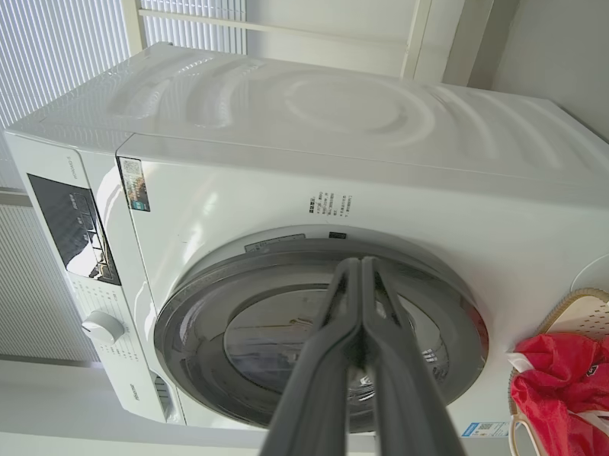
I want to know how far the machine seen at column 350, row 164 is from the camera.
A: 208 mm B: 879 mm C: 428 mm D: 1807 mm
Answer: C
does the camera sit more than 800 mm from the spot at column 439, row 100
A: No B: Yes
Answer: A
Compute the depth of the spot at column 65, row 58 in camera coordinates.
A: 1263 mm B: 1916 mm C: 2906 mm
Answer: A
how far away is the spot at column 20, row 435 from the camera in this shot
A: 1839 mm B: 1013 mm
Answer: A
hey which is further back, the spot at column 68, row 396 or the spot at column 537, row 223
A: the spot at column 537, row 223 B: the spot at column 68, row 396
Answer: B
